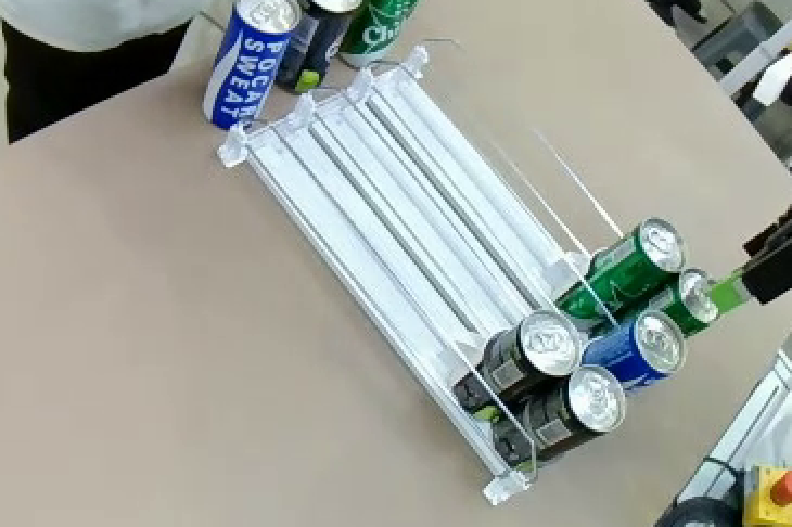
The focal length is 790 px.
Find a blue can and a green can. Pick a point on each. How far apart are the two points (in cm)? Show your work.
Blue can: at (645, 348), depth ≈ 57.6 cm
Green can: at (684, 302), depth ≈ 61.0 cm
Offset in the image plane ≈ 5.7 cm
Depth offset = 61.0 - 57.6 = 3.4 cm
Distance = √(offset in the image plane² + depth offset²) = √(5.7² + 3.4²) = 6.6 cm
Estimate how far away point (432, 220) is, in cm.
70.6
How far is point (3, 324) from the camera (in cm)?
52.1
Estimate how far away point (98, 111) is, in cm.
61.2
